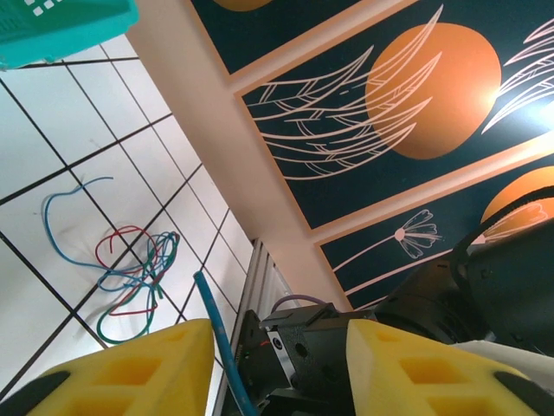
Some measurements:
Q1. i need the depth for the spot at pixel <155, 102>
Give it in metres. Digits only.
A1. 0.553

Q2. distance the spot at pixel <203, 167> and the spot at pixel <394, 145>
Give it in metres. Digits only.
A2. 0.360

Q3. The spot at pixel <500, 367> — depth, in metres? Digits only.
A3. 0.066

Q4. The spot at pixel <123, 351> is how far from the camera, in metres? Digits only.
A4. 0.073

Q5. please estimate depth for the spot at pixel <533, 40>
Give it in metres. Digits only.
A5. 0.555

